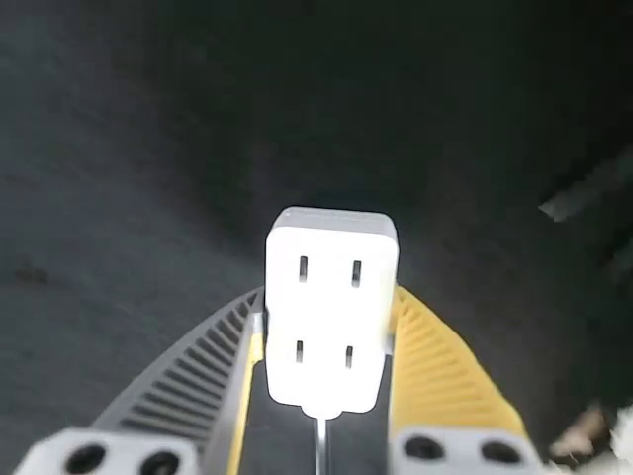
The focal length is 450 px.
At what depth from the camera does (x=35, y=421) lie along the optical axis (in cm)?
15.6

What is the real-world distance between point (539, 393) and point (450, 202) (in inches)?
4.08

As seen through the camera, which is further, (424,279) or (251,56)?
(424,279)

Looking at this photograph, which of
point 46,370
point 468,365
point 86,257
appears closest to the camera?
point 468,365

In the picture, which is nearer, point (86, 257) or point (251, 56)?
point (251, 56)

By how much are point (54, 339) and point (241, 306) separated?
65 mm

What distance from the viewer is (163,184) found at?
115mm

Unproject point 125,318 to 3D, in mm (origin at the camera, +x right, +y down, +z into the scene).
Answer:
(-55, 26, 136)

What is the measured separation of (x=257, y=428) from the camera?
171 millimetres

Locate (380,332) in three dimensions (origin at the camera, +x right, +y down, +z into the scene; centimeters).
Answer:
(2.0, 2.6, 11.8)

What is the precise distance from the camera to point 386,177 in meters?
0.121

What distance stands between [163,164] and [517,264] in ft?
0.362

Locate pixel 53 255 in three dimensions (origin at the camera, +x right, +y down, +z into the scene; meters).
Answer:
(-0.068, 0.007, 0.122)

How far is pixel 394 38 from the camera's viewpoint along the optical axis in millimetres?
103

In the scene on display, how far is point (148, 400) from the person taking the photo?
8.5cm

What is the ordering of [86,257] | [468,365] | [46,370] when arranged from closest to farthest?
[468,365] < [86,257] < [46,370]

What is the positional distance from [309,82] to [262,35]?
0.015 metres

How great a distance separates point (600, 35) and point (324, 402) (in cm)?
11.8

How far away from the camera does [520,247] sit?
139 millimetres

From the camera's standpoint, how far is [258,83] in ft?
0.343

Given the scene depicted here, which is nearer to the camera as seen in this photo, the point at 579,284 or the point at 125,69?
the point at 125,69

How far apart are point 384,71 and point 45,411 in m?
0.153

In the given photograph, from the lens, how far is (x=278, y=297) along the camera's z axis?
117 millimetres
